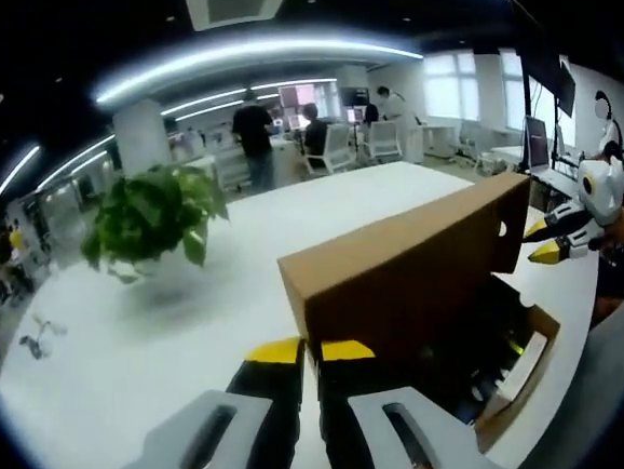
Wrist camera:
Q: Camera-to-long white table seen at 173,323 range? Use a full sentence.
A: Relative to the camera, the long white table seen at 173,323 sits at a depth of 0.39 m.
Q: What depth would a depth sensor at the camera report for the potted green plant seen at 150,215? Use a full sentence.
A: The picture puts the potted green plant seen at 150,215 at a depth of 0.31 m.
Q: Judging by depth only, is pixel 133,108 nearer to the viewer than pixel 199,249? Reply YES or NO.
A: NO
Q: Measure the long white table seen at 173,323 to the potted green plant seen at 150,215, straight line. Use a full sentence.
A: A straight line from the long white table seen at 173,323 to the potted green plant seen at 150,215 would be 0.23 m long.
Q: Say whether pixel 489,143 is located less than 1 m from the camera that shot this. Reply YES or NO.
A: NO
